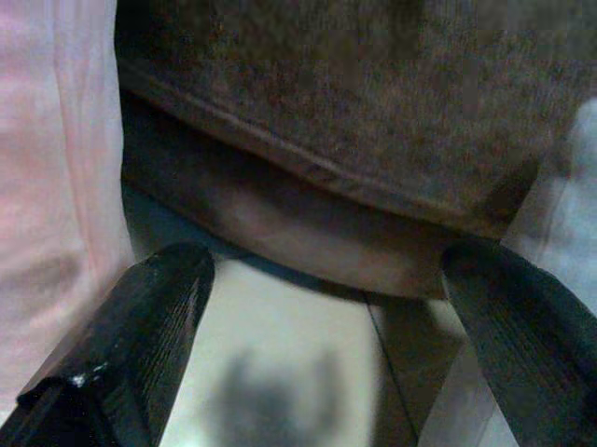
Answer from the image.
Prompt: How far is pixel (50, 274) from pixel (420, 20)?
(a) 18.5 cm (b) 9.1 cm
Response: a

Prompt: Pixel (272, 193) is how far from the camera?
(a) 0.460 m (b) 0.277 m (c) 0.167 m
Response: b

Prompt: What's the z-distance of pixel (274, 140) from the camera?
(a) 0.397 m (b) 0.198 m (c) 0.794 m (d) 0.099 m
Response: b

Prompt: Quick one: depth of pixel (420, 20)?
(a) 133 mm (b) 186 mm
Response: a

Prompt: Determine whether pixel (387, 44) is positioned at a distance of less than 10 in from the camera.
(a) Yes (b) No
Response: a

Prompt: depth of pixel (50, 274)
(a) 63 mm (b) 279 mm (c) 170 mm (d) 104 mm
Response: c

